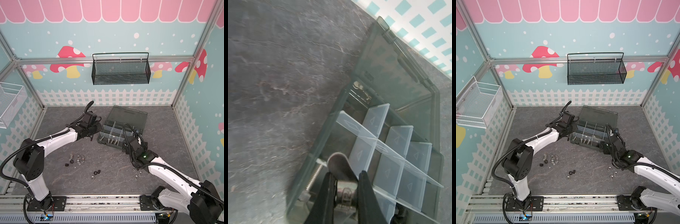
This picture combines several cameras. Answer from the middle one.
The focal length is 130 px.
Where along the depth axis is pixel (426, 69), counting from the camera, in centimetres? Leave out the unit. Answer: 39.8
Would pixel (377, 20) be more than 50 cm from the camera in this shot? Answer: nope
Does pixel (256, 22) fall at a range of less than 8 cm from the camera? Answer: nope
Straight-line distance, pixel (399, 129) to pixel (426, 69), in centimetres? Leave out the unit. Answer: 27.2
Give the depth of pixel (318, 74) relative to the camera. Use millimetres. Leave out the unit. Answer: 224
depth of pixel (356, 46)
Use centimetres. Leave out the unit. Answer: 27.2
